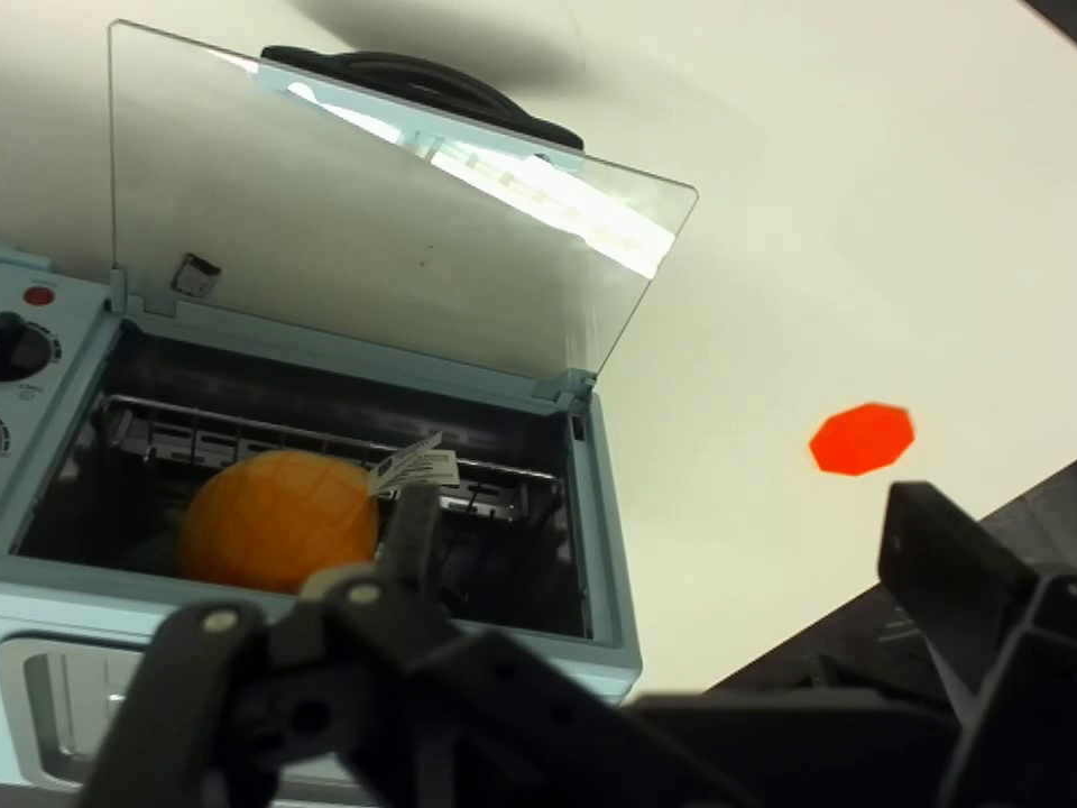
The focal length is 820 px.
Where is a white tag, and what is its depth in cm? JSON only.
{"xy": [393, 464], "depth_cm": 39.5}
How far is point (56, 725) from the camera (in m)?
0.355
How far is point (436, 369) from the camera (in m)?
0.430
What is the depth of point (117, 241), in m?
0.376
